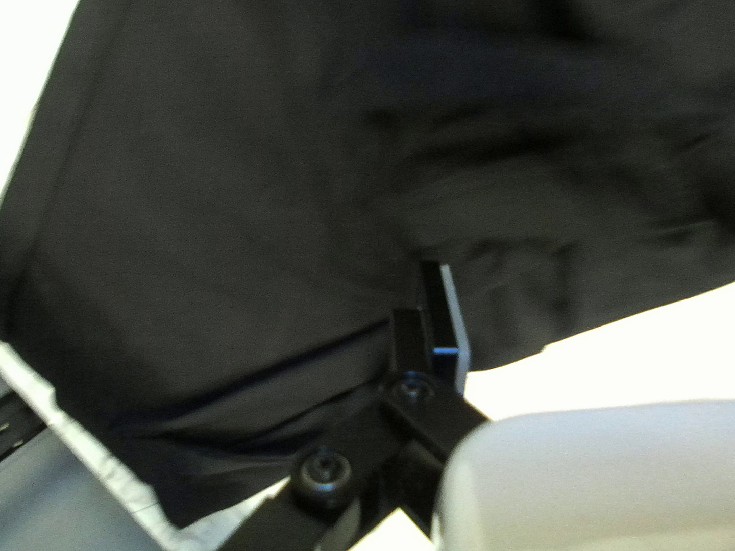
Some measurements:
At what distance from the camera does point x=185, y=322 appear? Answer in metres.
0.416 metres
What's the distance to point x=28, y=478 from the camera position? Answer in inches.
22.5 inches
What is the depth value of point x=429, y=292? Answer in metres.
0.126 metres
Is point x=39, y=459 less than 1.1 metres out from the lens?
yep
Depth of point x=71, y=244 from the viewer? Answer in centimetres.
42.9 centimetres
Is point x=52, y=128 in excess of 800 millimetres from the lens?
nope
